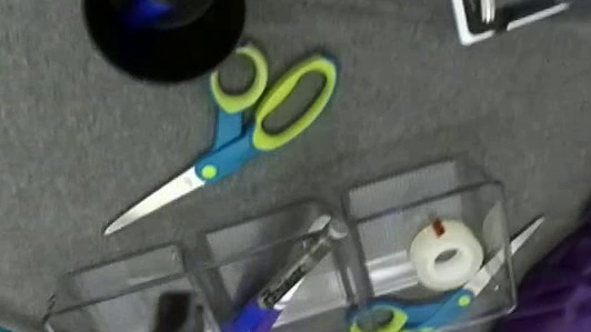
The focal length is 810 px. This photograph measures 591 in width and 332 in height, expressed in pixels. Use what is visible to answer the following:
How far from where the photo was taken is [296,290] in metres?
0.651

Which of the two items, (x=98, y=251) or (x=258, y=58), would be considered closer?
(x=258, y=58)

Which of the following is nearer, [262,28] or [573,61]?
[262,28]

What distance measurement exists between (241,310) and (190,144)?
154mm

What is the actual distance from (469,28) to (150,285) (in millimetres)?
302

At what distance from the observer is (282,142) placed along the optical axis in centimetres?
57.9

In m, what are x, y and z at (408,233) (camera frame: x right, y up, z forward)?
(0.088, -0.054, 0.640)

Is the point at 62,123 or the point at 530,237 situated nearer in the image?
the point at 62,123

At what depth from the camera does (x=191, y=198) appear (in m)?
0.601

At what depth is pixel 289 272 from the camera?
24.26 inches

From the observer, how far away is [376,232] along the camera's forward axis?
63.3 cm

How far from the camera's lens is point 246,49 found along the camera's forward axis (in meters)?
0.535

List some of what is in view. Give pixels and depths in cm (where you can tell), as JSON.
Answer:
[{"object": "three-compartment clear plastic container", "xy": [119, 289]}, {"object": "folded purple fabric umbrella", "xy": [570, 323], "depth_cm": 64.5}]

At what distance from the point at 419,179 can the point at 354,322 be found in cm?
14.4

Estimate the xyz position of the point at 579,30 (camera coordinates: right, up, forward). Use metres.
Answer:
(0.196, 0.093, 0.580)

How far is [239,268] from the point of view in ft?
2.097

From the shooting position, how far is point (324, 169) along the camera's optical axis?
606mm

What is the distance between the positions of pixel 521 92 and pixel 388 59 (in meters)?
0.107
